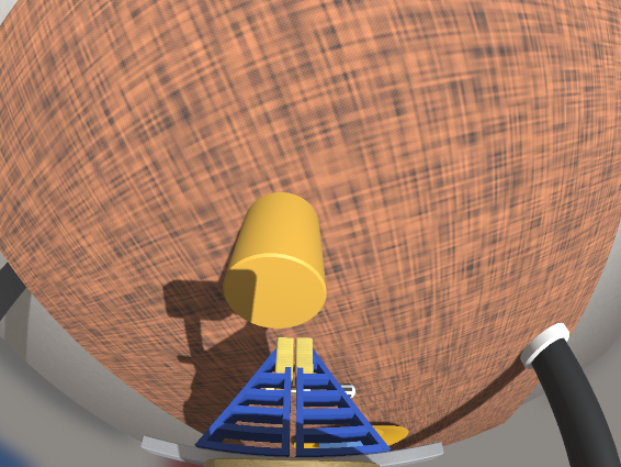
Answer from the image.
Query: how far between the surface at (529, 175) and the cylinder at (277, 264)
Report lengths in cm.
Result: 19.4 cm.
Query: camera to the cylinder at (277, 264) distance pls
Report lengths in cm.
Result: 11.2 cm.
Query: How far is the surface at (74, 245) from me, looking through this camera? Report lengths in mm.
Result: 179 mm.
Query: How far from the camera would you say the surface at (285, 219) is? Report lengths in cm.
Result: 13.6 cm.
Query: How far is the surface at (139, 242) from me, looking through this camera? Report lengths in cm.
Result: 18.0 cm.
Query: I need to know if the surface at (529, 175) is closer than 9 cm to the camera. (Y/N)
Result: N.
